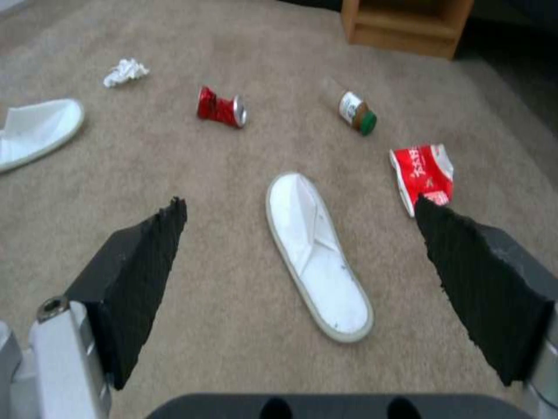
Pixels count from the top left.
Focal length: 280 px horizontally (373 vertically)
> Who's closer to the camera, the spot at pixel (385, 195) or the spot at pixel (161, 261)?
the spot at pixel (161, 261)
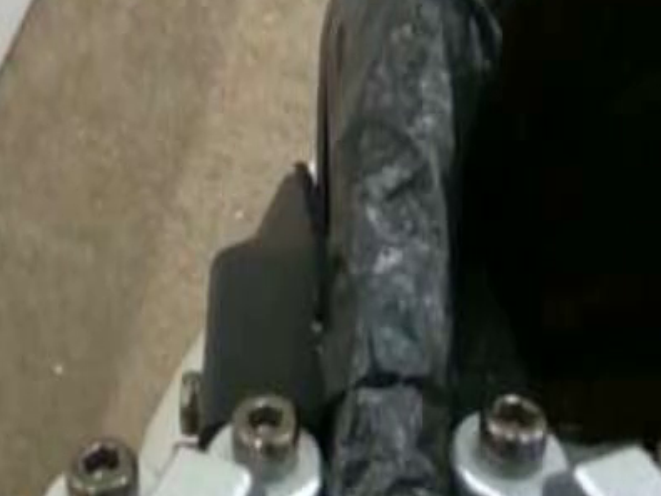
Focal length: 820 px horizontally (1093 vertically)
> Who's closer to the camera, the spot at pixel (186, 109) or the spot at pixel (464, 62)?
the spot at pixel (464, 62)
